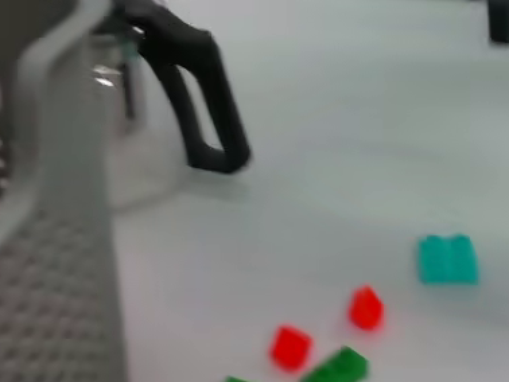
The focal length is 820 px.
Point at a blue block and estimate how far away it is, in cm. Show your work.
Location: (445, 260)
Edges: (418, 260), (476, 260)
Size in the image = 476 - 418 = 58 px
Actual size ≈ 3.3 cm
Distance = focal length × actual size / size in the image = 820 × 3.3 / 58 = 46.7 cm
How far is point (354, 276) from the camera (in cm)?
46.4
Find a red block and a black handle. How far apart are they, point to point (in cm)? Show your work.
Red block: at (292, 343), depth ≈ 40.0 cm
Black handle: at (173, 45), depth ≈ 47.1 cm
Difference in the image plane ≈ 17.2 cm
Depth difference = 47.1 - 40.0 = 7.1 cm
Total distance = √(difference in the image plane² + depth difference²) = √(17.2² + 7.1²) = 18.6 cm
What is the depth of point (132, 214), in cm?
51.0
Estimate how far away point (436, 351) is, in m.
0.409
